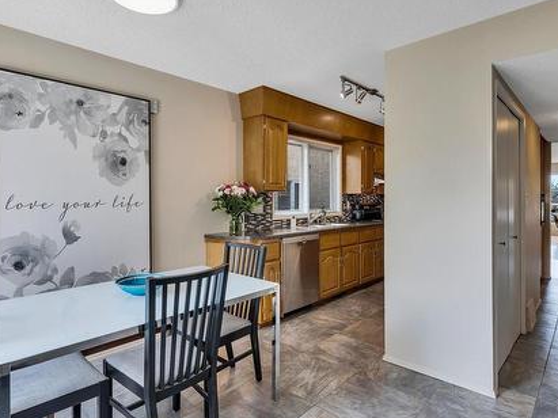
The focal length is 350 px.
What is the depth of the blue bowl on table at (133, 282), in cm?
196.2
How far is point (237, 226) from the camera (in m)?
3.61
